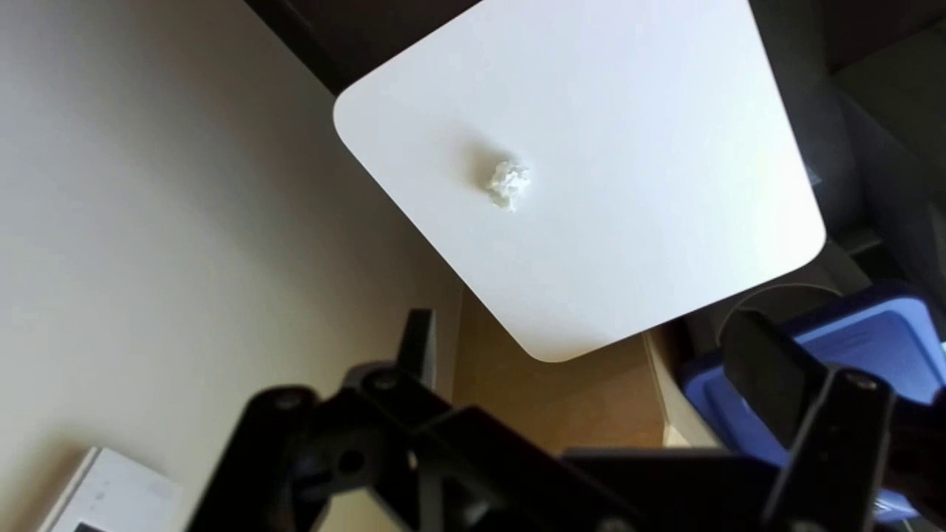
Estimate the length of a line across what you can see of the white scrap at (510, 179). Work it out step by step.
Physical size ≈ 4.4 cm
Endpoints: (497, 206), (518, 164)
Size in pixels = sqrt((518 - 497)^2 + (206 - 164)^2) = 47 px
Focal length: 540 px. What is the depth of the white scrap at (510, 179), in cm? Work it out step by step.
Distance from the camera = focal length * physical size / size in pixels = 540 * 4.4 / 47 = 50.6 cm
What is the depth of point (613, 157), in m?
0.506
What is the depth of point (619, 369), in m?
0.729
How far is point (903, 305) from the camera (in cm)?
61.8
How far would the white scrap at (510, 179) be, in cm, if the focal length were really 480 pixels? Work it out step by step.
Distance from the camera = focal length * physical size / size in pixels = 480 * 4.4 / 47 = 44.9 cm
